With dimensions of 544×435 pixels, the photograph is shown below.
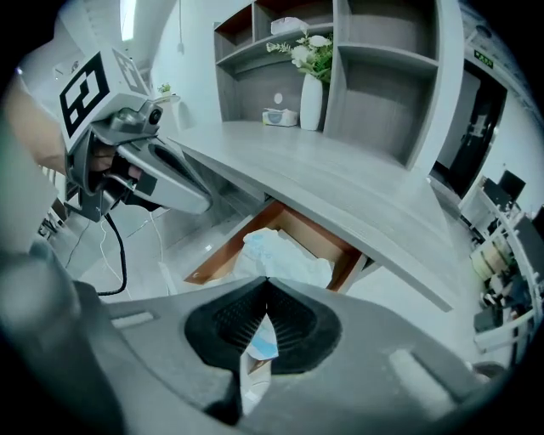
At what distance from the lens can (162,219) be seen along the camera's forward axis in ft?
2.396

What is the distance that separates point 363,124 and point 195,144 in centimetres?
52.3

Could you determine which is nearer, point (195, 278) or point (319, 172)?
point (319, 172)

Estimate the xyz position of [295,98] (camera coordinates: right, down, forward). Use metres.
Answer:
(0.105, -0.490, 0.417)

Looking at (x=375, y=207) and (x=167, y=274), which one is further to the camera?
(x=167, y=274)

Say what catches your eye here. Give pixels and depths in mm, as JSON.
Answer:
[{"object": "drawer", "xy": [223, 254], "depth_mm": 219}]

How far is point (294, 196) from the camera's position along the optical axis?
13.0 centimetres

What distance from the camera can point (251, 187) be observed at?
0.836ft

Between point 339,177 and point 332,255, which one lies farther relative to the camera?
point 332,255

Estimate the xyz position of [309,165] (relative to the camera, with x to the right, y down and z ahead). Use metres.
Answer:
(0.061, -0.078, 0.185)

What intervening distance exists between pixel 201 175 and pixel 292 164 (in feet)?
2.324

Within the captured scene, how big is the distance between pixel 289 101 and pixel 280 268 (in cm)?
63.7

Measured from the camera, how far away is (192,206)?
119mm

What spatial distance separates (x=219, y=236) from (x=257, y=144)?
847 millimetres

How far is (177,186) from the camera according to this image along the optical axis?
98 mm

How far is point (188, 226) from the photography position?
90.6 centimetres

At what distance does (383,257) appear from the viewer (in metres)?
0.081

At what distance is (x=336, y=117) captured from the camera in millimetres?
311
